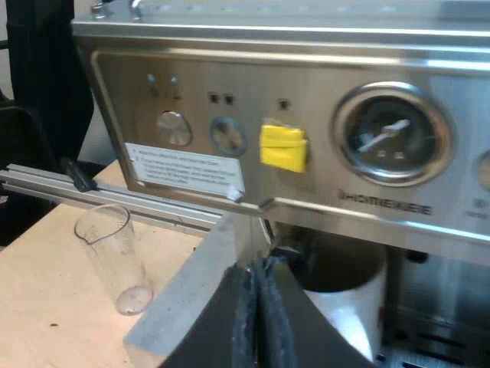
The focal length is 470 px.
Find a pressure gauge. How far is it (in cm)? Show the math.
Pixel: (392, 133)
Opposite edges: (334, 134), (450, 134)
Apparent size = 450 - 334 = 116 px
Real size ~ 4.5 cm
Distance = focal length * real size / apparent size = 470 * 4.5 / 116 = 18.2 cm
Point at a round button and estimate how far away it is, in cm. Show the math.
Pixel: (172, 124)
Opposite edges: (163, 112), (186, 144)
Apparent size = sqrt((186 - 163)**2 + (144 - 112)**2) = 39 px
Real size ~ 1.9 cm
Distance = focal length * real size / apparent size = 470 * 1.9 / 39 = 22.9 cm
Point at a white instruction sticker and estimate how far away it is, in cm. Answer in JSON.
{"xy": [196, 172], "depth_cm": 23.9}
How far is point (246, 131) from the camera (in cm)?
21.5
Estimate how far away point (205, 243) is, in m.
0.51
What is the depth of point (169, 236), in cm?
61.8
